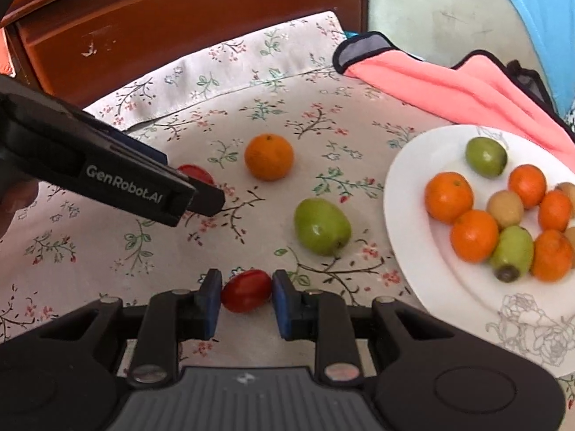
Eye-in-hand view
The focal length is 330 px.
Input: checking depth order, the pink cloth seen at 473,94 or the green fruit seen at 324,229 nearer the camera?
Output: The green fruit is the nearer one.
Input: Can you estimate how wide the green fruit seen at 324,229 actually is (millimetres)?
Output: My estimate is 34 mm.
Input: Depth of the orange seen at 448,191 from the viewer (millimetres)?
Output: 163 mm or so.
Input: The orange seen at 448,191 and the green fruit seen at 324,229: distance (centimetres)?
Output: About 7.9 cm apart.
